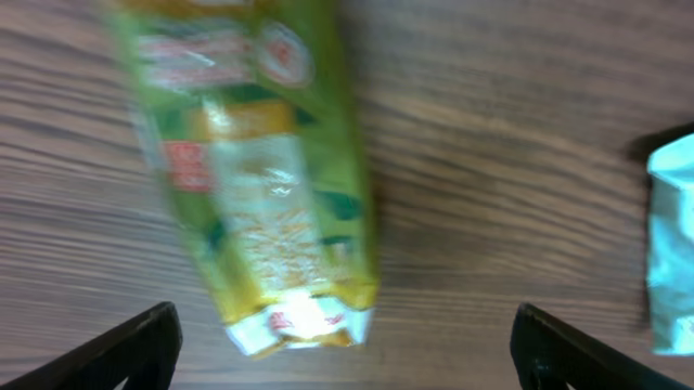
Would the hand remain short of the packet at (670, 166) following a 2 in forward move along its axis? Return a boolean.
True
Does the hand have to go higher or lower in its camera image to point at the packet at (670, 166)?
up
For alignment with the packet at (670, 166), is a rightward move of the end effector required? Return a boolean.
True
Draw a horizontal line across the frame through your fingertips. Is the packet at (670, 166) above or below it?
Above
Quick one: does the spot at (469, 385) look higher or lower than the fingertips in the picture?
Lower
